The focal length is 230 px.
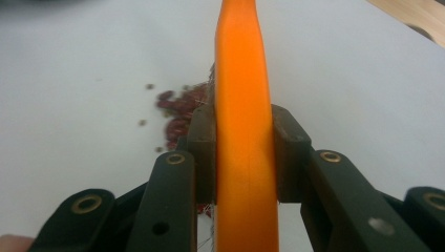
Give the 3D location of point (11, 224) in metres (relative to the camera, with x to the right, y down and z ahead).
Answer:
(-0.150, 0.070, 0.162)

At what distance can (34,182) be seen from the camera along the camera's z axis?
17.4cm

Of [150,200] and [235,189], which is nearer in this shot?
[150,200]

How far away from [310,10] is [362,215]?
0.267 meters

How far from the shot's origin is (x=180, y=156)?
0.245 feet

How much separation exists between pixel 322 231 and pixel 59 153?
20.0 centimetres

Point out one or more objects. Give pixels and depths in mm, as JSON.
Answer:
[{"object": "handle", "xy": [243, 79], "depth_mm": 79}]

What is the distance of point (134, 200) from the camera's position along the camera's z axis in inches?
2.69

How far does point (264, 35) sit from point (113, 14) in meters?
0.164

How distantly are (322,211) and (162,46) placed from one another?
0.706 feet

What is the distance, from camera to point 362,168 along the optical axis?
0.616 ft

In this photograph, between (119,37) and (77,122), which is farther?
(119,37)

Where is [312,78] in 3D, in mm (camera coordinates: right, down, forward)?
(88, -46, 222)

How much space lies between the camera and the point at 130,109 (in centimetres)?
20.1

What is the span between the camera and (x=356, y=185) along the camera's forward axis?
60 millimetres

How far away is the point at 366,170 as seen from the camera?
18.7 centimetres

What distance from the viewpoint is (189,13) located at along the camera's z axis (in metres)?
0.250

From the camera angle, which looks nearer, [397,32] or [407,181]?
[407,181]
